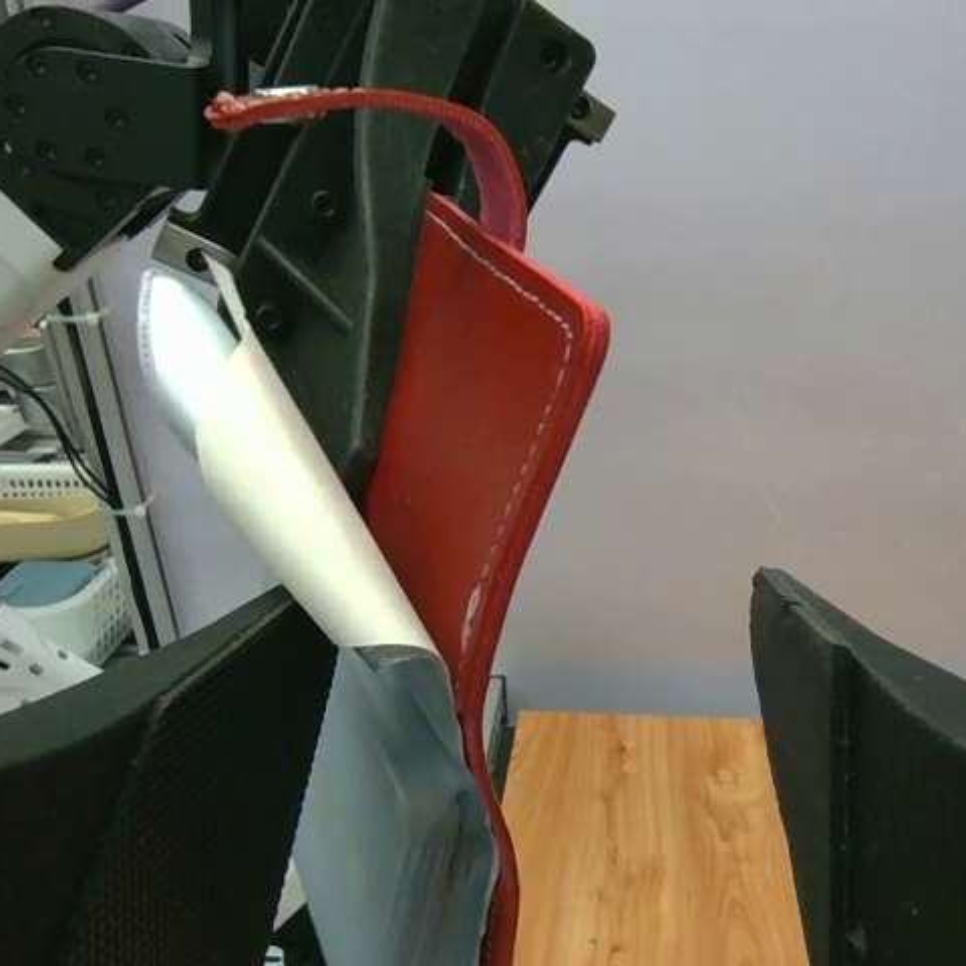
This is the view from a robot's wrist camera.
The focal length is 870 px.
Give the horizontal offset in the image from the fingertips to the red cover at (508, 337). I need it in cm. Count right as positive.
-0.4

